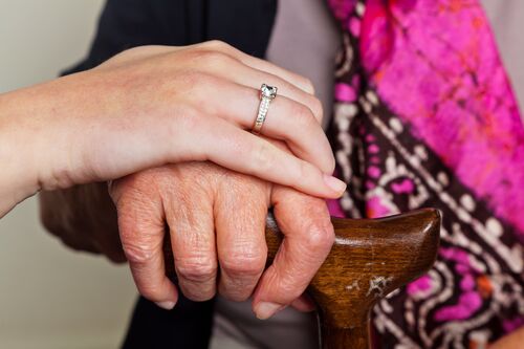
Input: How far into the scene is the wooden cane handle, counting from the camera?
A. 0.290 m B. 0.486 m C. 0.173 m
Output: B
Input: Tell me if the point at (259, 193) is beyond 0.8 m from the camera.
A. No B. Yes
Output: A
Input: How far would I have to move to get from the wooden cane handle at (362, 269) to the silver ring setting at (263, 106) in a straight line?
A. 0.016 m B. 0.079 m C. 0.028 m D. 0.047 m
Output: B
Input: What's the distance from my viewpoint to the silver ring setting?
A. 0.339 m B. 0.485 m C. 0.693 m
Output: B
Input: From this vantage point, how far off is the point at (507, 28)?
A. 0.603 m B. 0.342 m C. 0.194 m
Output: A
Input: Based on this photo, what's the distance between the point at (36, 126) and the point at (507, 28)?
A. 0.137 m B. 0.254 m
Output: B
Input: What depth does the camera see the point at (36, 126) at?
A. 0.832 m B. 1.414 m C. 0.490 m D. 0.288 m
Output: C
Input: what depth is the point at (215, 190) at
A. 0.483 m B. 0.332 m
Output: A
